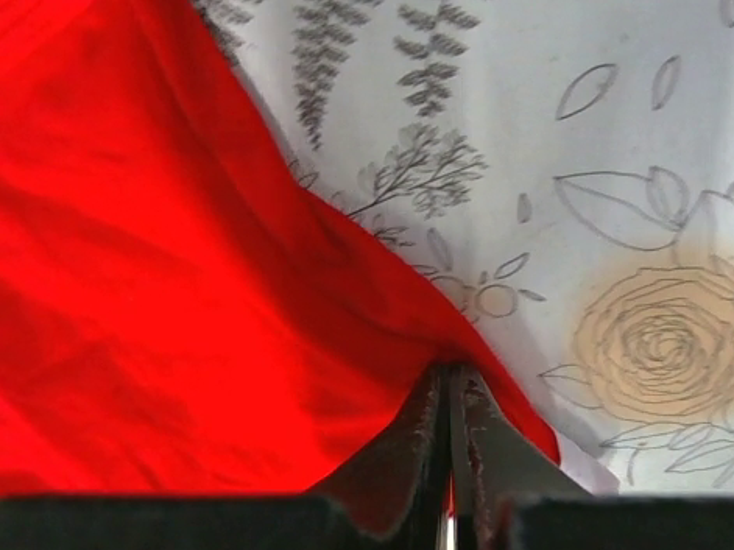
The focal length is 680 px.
the point at <451, 256> range from camera (cm): 13.6
the point at <502, 304> distance to camera (cm): 13.9
true distance the point at <502, 304> to the point at <324, 454> (cm): 6.0
lens-to-point at <334, 458> distance (cm): 16.6
distance camera to the point at <61, 298> (cm): 16.1
farthest of the point at <324, 454> and the point at <328, 267>: point at <324, 454>
